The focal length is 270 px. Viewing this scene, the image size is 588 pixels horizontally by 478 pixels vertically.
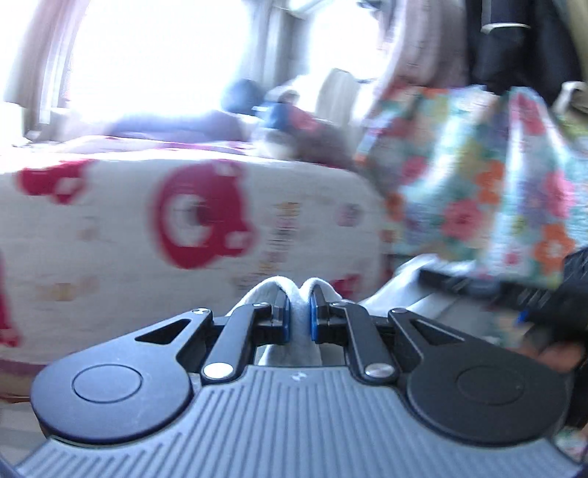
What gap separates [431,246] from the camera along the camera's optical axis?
91.1cm

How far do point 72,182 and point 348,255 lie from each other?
69.7 centimetres

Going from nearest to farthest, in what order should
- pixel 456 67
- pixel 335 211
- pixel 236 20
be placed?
pixel 335 211
pixel 456 67
pixel 236 20

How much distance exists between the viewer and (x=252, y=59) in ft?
7.52

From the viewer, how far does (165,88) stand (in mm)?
1966

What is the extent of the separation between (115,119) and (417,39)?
4.511 feet

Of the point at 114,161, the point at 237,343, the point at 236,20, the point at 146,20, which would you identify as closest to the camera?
the point at 237,343

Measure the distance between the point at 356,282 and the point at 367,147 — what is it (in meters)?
0.60

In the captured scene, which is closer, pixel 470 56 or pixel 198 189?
pixel 198 189

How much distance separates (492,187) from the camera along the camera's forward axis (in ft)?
2.41

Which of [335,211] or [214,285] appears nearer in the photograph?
[214,285]

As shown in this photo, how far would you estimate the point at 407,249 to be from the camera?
99.0 centimetres

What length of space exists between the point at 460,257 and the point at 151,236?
906 millimetres

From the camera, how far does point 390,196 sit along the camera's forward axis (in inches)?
42.48

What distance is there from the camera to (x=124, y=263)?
1.483ft

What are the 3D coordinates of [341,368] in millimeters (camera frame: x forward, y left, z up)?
(62, -10, -35)

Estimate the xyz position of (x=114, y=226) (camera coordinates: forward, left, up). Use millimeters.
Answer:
(443, 352, 2)

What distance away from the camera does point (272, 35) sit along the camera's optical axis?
88.64 inches

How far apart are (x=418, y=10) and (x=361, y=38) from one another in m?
1.25

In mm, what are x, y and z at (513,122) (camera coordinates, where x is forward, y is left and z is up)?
(640, -691, 339)

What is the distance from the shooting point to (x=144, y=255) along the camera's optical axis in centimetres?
47.8

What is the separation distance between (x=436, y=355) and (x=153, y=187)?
1.816ft

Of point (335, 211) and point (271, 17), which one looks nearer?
point (335, 211)
